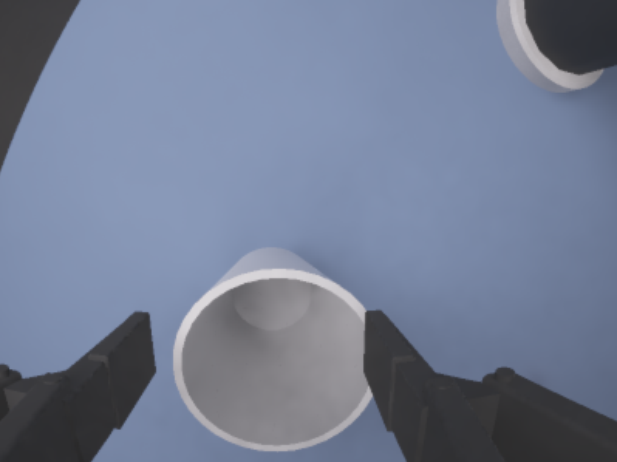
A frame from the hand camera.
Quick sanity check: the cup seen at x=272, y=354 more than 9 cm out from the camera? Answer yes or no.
yes
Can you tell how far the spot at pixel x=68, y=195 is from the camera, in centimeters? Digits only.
21.4
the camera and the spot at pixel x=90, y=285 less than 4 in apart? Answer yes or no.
no
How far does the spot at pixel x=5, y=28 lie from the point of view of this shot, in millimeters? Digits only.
706
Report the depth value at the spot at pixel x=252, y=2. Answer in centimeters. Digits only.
21.0
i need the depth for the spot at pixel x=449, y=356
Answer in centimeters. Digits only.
25.3
